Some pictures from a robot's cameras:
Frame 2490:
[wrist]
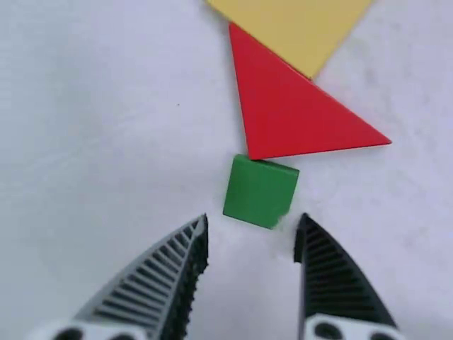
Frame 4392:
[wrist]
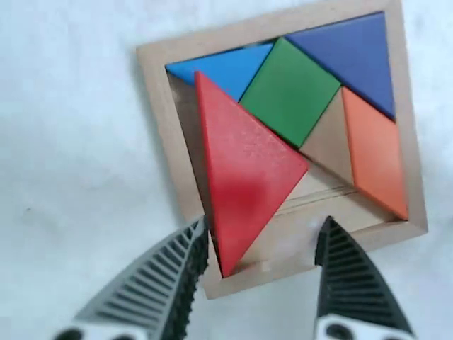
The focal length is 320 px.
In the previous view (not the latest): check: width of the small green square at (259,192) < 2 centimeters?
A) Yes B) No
B) No
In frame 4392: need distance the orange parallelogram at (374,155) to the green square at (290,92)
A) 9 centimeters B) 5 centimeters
B) 5 centimeters
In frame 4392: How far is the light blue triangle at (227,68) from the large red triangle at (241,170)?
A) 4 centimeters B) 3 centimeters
A) 4 centimeters
